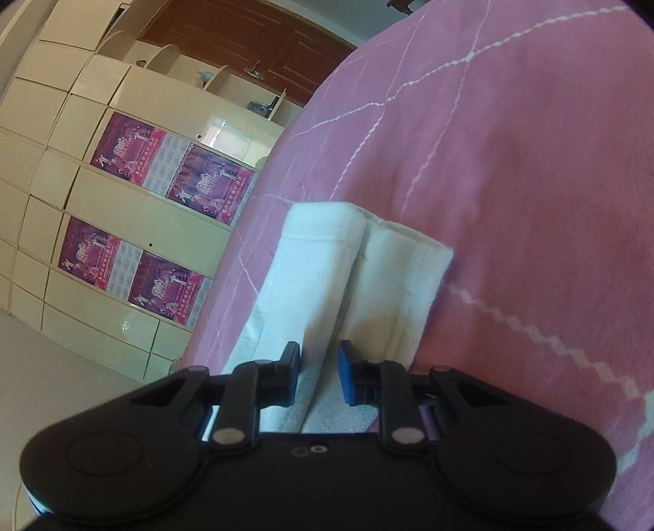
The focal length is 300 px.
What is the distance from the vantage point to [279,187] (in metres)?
0.515

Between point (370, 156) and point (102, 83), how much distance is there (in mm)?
2279

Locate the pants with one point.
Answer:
[327, 277]

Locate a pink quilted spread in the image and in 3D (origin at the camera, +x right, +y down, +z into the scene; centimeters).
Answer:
[531,163], at (8.4, -4.6, 9.4)

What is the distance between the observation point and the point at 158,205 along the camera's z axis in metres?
1.735

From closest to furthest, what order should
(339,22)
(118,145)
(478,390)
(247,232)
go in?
1. (478,390)
2. (247,232)
3. (118,145)
4. (339,22)

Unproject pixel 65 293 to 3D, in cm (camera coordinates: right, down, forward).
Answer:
(-184.0, 10.4, 163.4)

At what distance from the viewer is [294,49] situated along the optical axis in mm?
2118

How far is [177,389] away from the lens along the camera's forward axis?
0.264 feet

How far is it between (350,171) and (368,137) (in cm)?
3.7

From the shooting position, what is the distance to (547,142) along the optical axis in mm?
88

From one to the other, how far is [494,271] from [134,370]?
8.096 ft

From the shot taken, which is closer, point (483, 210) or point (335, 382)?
point (483, 210)

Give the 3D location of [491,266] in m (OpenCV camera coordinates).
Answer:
(0.063, -0.004, 0.101)

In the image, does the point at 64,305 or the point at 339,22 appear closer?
the point at 64,305

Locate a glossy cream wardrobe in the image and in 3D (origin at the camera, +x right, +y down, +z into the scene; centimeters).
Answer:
(122, 212), at (-129.7, -43.7, 166.4)

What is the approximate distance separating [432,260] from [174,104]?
210.4 cm

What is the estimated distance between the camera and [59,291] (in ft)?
5.292

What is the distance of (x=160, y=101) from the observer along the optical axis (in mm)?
1553

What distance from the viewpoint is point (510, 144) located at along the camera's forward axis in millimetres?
107
